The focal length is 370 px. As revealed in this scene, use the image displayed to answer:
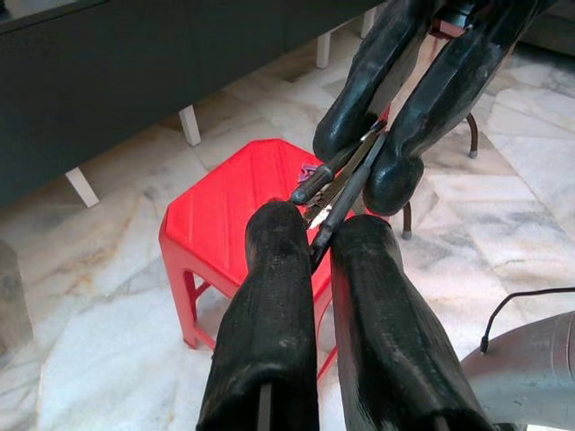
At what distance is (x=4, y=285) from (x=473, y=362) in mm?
1097

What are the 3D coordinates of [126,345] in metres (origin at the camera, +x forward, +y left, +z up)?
(0.846, 0.384, -0.306)

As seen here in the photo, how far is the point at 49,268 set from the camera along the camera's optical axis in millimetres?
973

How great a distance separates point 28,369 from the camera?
2.669ft

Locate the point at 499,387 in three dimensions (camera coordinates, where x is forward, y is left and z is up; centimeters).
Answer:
(33.7, -19.4, -16.1)

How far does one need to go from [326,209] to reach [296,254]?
0.113 feet

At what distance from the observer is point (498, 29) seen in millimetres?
118

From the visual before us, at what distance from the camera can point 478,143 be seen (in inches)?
51.80

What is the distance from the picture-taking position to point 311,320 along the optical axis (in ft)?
0.212

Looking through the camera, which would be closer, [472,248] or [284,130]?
[472,248]

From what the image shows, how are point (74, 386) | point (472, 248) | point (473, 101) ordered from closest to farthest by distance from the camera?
point (473, 101)
point (74, 386)
point (472, 248)

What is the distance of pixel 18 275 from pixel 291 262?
115.3 cm

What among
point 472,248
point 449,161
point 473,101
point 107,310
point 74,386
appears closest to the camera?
point 473,101

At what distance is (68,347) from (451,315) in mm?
916

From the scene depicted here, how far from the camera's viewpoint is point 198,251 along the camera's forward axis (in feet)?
1.610

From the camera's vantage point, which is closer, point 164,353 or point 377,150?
point 377,150

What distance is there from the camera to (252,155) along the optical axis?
0.616 m

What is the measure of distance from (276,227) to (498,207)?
1215 millimetres

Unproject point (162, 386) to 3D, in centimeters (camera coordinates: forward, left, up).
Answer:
(79.1, 28.0, -37.6)

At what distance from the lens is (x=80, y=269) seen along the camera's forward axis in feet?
3.191

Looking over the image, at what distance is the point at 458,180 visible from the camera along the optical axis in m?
1.194

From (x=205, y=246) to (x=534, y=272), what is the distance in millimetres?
916

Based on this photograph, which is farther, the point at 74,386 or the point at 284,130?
the point at 284,130
